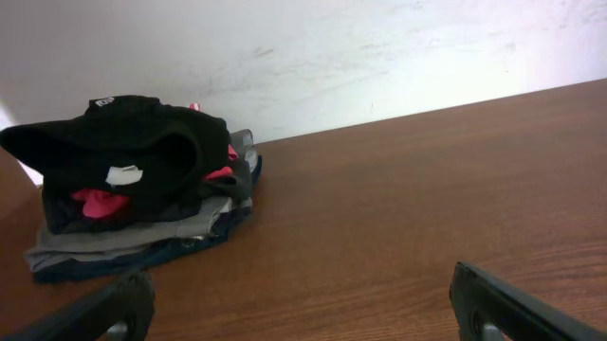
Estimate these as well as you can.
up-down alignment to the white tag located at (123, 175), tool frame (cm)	down by 6.5
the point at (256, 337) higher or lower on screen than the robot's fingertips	lower
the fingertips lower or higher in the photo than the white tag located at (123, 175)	lower
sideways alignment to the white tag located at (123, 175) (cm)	left by 17.9
